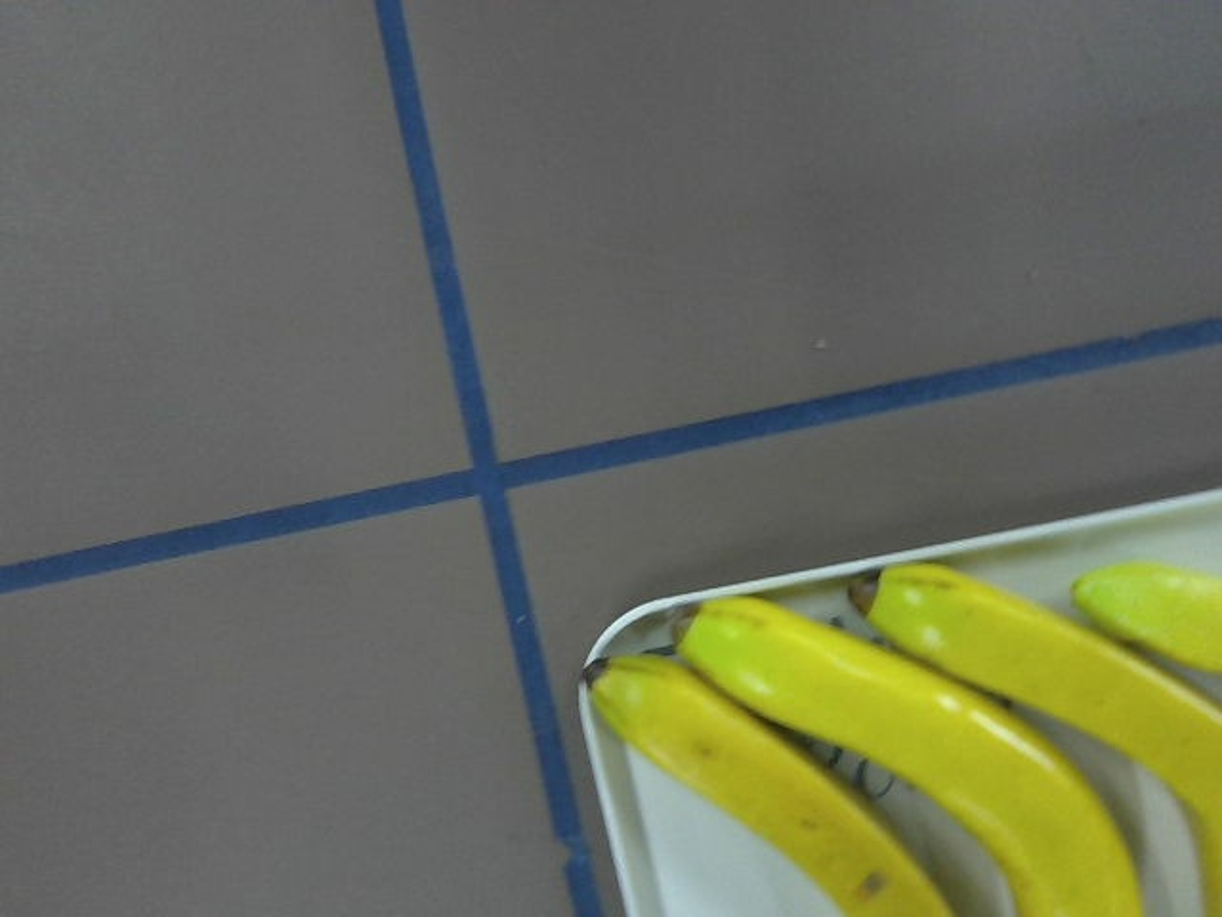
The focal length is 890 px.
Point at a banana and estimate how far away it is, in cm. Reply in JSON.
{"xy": [659, 707], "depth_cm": 27.9}
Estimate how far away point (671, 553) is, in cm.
31.4
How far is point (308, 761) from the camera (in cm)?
31.2
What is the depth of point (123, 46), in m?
0.33
